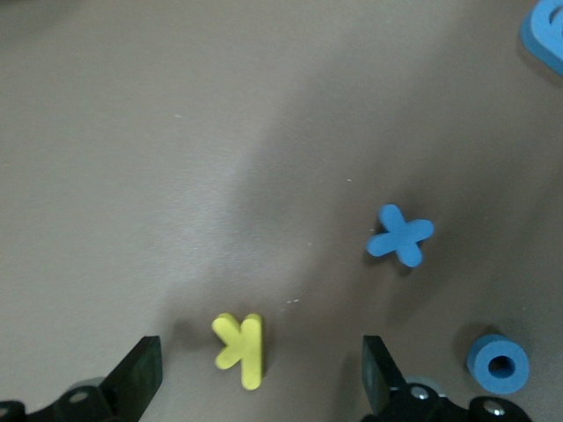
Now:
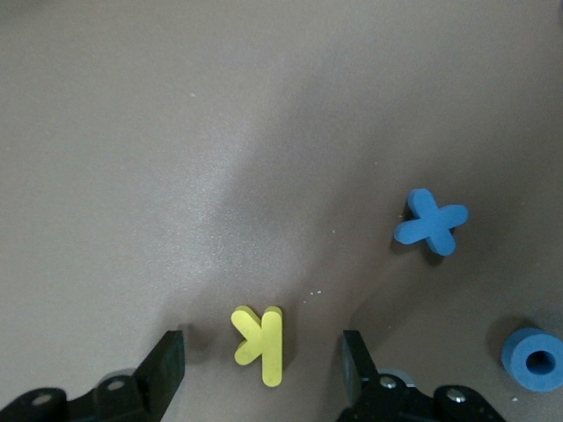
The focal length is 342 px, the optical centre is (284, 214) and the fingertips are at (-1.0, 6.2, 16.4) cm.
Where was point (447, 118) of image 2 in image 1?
[415, 138]
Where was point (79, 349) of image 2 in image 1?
[71, 354]
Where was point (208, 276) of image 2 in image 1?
[192, 285]
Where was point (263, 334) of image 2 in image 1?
[243, 340]
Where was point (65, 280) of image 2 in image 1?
[58, 289]
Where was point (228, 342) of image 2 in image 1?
[210, 347]
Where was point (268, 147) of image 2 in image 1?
[249, 164]
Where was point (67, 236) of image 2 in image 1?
[60, 247]
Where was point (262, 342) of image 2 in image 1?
[242, 347]
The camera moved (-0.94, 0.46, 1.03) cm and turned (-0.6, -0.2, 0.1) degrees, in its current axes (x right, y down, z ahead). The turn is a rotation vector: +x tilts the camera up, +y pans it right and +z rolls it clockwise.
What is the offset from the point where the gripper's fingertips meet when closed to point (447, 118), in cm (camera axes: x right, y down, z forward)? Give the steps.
Match in image 1: (415, 138)
Lens distortion: small
Without the rotation = (415, 138) rotated by (0.6, 0.2, -0.1) degrees = (417, 134)
Parallax in x = 417 − 447 = -30 px
Pixels from centre = 417 − 284 = 133 px
Depth = (focal length × move right − pixels from centre × move ahead) ÷ parallax = (342 × (-0.94) − 133 × 1.03) ÷ (-30) = (-321.48 − 136.99) ÷ (-30) = -458.47 ÷ (-30) = 15.3 cm
Right of the camera ≈ 7.4 cm
Down from the camera ≈ -4.4 cm
From the fingertips = (right, down, depth) − fingertips = (7.4, -4.4, 15.3) − (-1.0, 6.2, 16.4) = (8.4, -10.6, -1.1) cm
Between the fingers? no
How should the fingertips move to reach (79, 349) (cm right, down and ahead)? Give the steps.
Match in image 1: (71, 354)
Lens distortion: small
Without the rotation = (71, 354) rotated by (0.6, 0.2, -0.1) degrees = (74, 350)
Parallax in x = 74 − 79 = -5 px, too small to triangulate
Estimated depth ≈ 15.9 cm
Right of the camera = (x − centre x) × depth ÷ focal length = (79 − 284) × 15.9 ÷ 342 = -9.5 cm
Down from the camera = (y − centre y) × depth ÷ focal length = (349 − 214) × 15.9 ÷ 342 = 6.3 cm
From the fingertips = (right, down, depth) − fingertips = (-9.5, 6.3, 15.9) − (-1.0, 6.2, 16.4) = (-8.5, 0.1, -0.5) cm
Between the fingers? no
